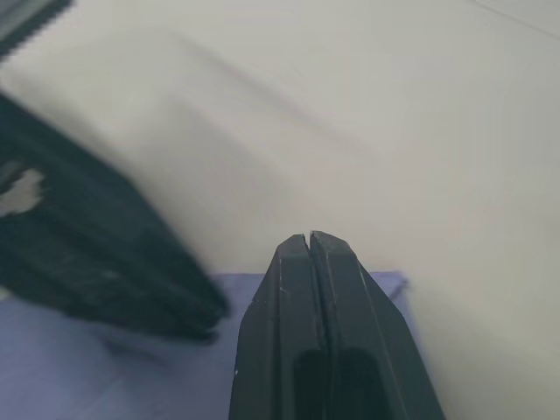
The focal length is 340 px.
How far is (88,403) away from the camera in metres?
0.08

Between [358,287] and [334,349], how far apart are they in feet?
0.05

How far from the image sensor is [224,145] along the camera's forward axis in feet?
0.47

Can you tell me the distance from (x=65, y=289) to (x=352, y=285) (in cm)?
6.1

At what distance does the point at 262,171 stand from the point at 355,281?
7.6 cm

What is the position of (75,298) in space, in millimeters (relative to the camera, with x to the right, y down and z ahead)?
(-45, 20, 74)

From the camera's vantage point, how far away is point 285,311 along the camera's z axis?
0.06 meters

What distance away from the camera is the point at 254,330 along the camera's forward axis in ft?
0.21

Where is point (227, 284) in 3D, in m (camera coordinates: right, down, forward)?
(-0.015, 0.023, 0.100)

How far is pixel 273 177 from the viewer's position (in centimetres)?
13.3

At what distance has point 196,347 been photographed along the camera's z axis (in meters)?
0.09

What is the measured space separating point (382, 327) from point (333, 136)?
0.330 feet

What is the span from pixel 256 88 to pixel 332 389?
0.459 feet

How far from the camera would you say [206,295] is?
0.280 feet

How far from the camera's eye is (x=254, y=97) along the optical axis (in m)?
0.16

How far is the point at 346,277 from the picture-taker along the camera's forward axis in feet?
0.23

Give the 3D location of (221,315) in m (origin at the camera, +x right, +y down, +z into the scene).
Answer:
(-0.015, 0.027, 0.087)

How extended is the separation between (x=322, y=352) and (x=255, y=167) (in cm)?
9.0
